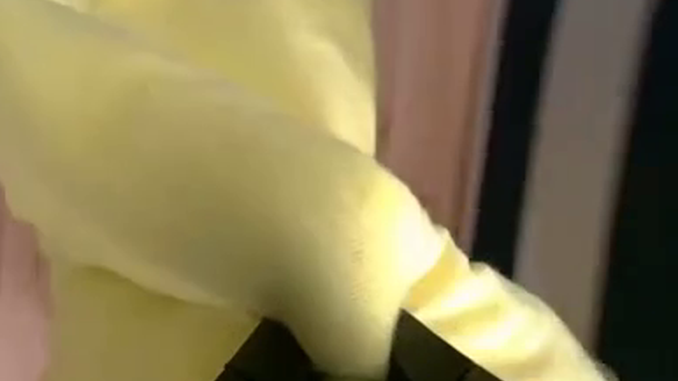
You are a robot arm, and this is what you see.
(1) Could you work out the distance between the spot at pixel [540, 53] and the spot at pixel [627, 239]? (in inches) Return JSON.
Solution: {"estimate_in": 4.9}
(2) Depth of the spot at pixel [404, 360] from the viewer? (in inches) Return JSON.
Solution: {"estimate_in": 3.0}
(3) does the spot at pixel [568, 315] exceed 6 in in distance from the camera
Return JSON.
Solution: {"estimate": true}
